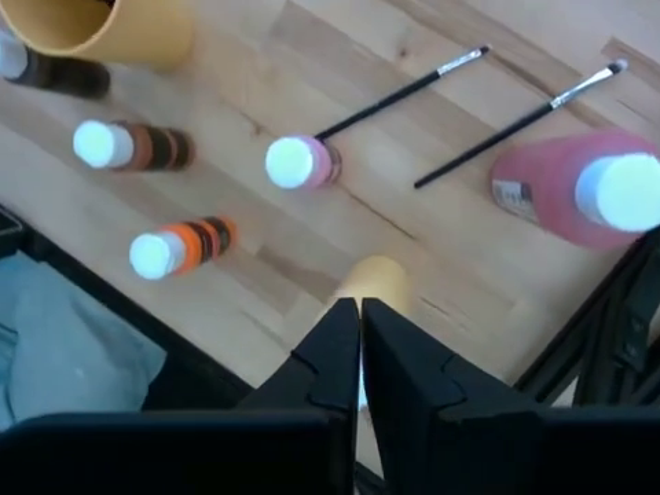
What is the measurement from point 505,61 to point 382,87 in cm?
8.4

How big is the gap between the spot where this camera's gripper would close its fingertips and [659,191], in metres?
0.12

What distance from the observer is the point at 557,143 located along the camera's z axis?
206 mm

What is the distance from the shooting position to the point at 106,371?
50.4 cm

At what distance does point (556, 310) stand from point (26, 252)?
1.435 feet

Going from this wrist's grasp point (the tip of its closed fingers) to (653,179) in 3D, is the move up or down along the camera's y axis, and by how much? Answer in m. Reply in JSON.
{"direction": "up", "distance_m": 0.041}

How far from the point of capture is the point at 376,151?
1.074 ft

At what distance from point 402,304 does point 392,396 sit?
220mm

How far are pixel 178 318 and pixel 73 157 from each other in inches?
6.34

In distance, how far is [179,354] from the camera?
1.244 feet

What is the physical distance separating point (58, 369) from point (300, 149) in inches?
17.39

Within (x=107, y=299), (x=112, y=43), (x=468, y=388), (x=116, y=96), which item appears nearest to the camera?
(x=468, y=388)

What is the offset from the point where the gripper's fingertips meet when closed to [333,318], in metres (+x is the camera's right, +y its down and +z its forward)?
(-0.008, -0.003, -0.018)

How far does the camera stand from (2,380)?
562 mm

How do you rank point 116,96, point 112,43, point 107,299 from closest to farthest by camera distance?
point 112,43
point 116,96
point 107,299

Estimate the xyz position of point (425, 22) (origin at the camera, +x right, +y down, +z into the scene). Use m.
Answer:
(0.066, -0.155, 0.307)

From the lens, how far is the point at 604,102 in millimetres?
297

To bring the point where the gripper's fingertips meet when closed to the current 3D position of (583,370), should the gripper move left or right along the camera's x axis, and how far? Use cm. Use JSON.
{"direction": "right", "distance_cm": 14.6}

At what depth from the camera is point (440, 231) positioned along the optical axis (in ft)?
1.08

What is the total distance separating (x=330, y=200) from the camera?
1.112 feet

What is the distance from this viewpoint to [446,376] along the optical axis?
2.69 inches

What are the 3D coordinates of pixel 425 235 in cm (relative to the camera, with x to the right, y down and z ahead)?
(7.0, -0.9, 33.2)

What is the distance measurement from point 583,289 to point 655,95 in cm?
13.6

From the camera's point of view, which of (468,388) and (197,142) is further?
(197,142)

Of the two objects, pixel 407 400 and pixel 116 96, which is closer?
pixel 407 400

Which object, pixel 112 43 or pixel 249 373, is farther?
pixel 249 373

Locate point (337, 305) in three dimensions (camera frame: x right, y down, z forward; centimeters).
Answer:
(0.2, 1.3, 10.1)
